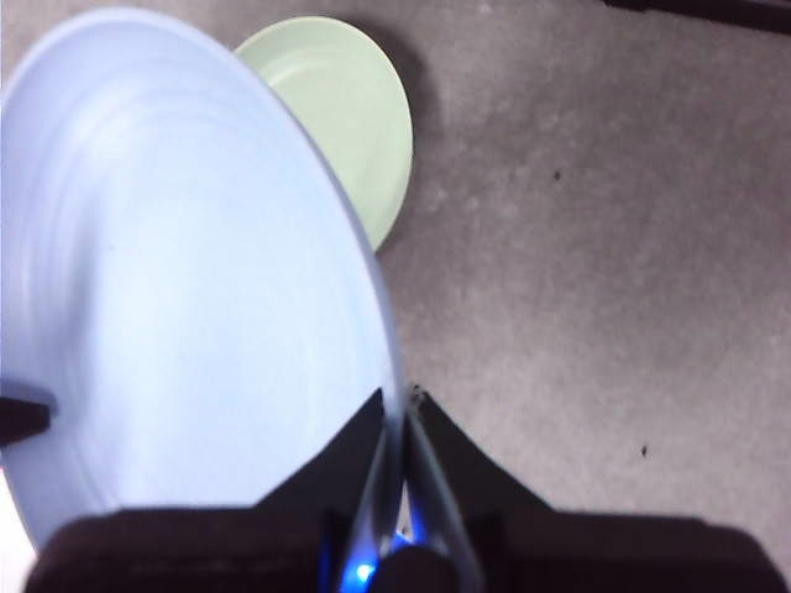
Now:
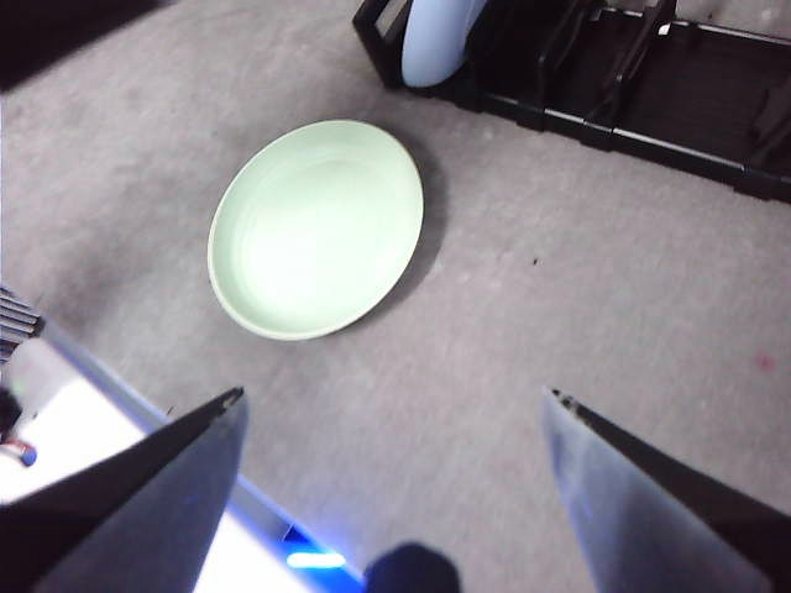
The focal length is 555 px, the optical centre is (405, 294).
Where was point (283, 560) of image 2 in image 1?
hidden
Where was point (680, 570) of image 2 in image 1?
on the gripper
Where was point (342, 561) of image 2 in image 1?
hidden
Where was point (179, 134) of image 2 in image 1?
hidden
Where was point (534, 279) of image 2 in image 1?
[557, 199]
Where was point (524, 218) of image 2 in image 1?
[539, 118]
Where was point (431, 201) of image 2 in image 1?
[424, 111]
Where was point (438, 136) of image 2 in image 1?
[423, 18]
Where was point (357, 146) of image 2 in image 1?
[326, 49]
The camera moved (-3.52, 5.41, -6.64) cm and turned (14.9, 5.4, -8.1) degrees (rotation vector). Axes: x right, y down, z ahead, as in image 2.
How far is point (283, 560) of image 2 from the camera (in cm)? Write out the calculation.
Match in image 1: hidden, so can't triangulate
Depth by eye ≈ 41.3 cm
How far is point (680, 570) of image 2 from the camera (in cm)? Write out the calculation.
Match in image 1: it moves with the camera, so can't triangulate
Depth by eye ≈ 8.4 cm
